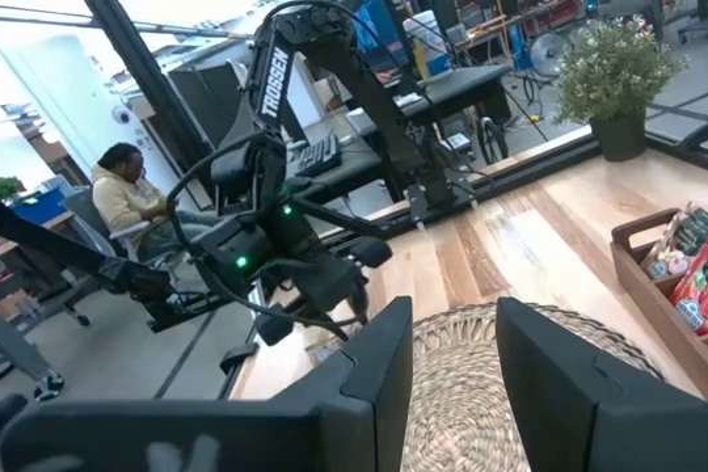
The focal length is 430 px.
For the arm to point straight at the wooden tray at pixel (x=691, y=346), its up/down shift in the gripper's own frame is 5 inches down.
Looking down the gripper's axis, the fingertips are behind the wooden tray at pixel (x=691, y=346) by 7 inches.
The lateral shift required before the jaws line up with the wooden tray at pixel (x=691, y=346) is 8 inches to the right.
